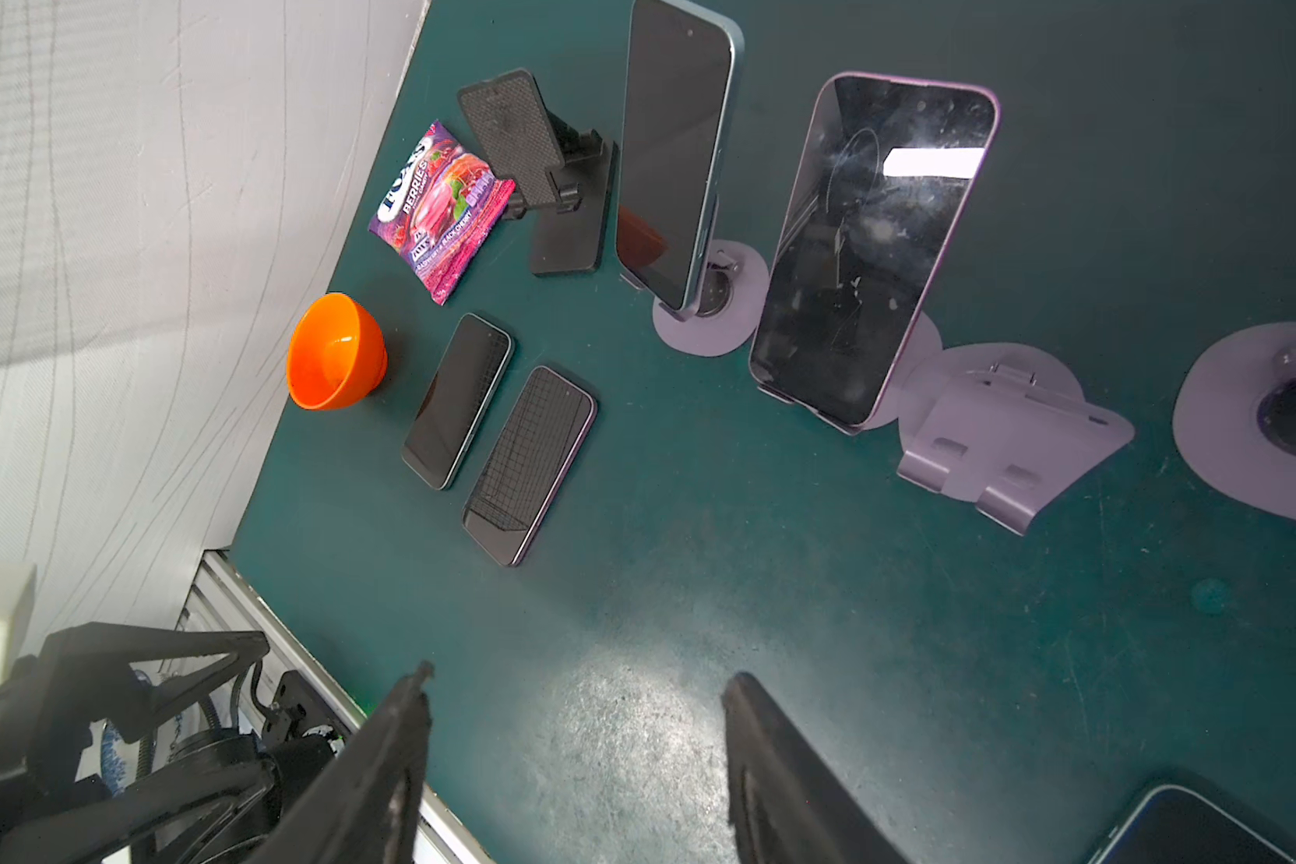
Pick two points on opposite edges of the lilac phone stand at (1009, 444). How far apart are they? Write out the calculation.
Physical size ≈ 9.6 cm
Edge pixels: (920, 365), (1062, 491)
Size in the image = √((1062 - 920)² + (491 - 365)²) = 190 px
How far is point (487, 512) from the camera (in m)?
0.445
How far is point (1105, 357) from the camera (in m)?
0.271
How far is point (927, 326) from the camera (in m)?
0.314
